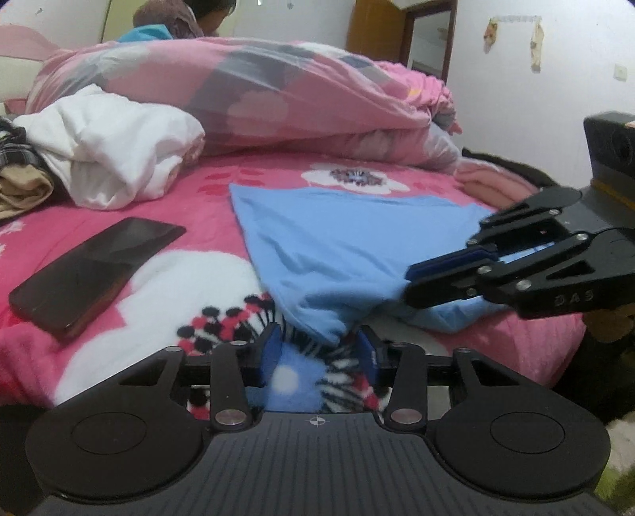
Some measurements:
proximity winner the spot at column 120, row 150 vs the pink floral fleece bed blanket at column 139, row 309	the pink floral fleece bed blanket at column 139, row 309
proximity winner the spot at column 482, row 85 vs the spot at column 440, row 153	the spot at column 440, row 153
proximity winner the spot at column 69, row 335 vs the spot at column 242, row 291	the spot at column 69, row 335
